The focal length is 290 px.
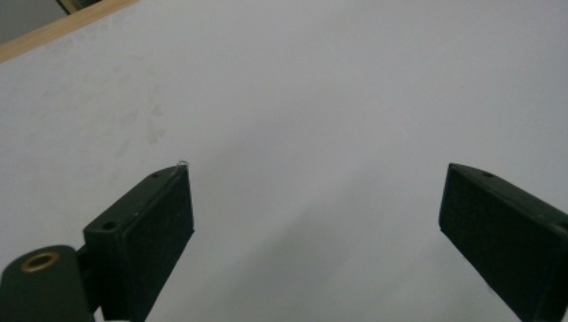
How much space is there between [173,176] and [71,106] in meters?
0.191

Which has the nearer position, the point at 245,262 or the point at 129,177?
the point at 245,262

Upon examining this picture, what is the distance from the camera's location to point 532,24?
0.647ft

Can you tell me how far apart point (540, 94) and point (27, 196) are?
31.4 cm

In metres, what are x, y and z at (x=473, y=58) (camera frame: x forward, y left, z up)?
(0.188, -0.124, 0.067)

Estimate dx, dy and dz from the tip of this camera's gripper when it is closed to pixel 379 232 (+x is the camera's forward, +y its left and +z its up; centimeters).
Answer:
(2.4, -3.6, -2.7)

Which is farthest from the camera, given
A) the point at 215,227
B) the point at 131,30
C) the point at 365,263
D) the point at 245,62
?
the point at 131,30

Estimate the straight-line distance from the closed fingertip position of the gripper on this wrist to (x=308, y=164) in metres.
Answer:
0.051

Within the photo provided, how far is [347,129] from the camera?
0.172 m

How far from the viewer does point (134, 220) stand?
0.066 metres

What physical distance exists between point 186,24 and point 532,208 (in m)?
0.272

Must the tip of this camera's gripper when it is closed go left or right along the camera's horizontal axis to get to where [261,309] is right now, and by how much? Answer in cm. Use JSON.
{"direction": "left", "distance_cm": 1.9}

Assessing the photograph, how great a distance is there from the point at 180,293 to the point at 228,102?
4.72 inches

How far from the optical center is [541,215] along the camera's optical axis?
64 mm

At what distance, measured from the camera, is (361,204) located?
0.146m

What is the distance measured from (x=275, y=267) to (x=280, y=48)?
0.159 m

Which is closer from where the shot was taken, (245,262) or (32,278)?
(32,278)

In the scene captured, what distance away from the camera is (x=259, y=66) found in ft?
0.700

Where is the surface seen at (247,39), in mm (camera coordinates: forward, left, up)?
(233, 30, 97)

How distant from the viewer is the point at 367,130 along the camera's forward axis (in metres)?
0.170

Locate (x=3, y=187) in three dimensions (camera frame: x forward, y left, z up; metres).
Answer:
(0.187, 0.182, -0.017)

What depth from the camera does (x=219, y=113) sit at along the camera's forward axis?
0.637 ft

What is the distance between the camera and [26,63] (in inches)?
10.18

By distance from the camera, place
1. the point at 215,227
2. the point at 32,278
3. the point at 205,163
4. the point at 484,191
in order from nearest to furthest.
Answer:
the point at 32,278
the point at 484,191
the point at 215,227
the point at 205,163

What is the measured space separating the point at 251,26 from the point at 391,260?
20.7 cm

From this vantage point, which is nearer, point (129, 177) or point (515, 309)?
point (515, 309)

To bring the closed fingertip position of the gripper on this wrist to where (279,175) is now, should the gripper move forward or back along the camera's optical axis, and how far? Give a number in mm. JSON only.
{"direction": "forward", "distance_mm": 49}
